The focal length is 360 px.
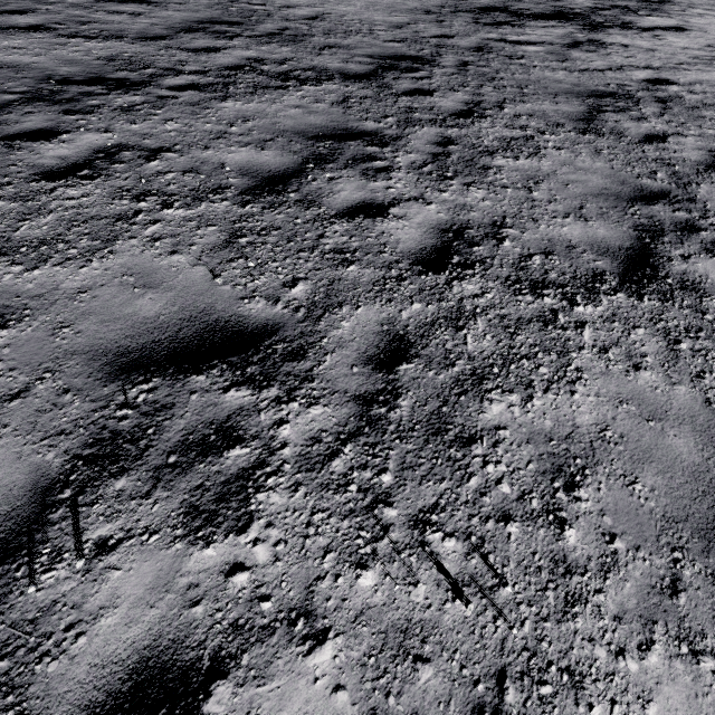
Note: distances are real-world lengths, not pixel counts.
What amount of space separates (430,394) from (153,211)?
10.7 feet

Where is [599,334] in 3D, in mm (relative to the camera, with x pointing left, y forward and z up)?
(-2121, 3135, 201)

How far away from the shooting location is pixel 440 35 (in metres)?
8.91

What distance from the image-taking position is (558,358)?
2.92 m

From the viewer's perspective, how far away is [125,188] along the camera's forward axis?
3.80 m

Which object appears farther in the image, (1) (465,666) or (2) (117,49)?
(2) (117,49)

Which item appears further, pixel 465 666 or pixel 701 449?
pixel 701 449

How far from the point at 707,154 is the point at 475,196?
485 centimetres

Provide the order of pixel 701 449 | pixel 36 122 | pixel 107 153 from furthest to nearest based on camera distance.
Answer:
pixel 36 122
pixel 107 153
pixel 701 449

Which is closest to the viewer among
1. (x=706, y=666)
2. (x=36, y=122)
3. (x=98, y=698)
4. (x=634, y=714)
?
(x=98, y=698)

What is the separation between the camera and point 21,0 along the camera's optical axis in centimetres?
761

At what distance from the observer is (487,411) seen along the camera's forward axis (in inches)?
100

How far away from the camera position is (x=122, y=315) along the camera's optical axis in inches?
109

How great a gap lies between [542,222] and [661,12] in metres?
16.5

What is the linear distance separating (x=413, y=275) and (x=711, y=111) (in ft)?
29.0

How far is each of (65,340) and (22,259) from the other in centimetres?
110

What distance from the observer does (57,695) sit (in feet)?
5.05

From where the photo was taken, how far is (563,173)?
502cm

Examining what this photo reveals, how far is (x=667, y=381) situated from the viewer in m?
2.89

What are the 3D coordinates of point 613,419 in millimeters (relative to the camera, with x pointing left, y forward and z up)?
(-1877, 2617, -454)

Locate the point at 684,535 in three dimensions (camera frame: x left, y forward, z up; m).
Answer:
(-1.98, 2.17, -1.08)

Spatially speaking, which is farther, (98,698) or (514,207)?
(514,207)

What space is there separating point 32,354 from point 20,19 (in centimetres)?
890
